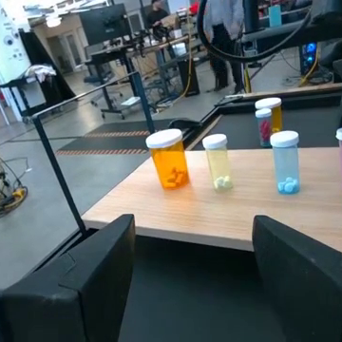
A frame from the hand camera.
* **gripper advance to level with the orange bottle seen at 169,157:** 26.5 cm.
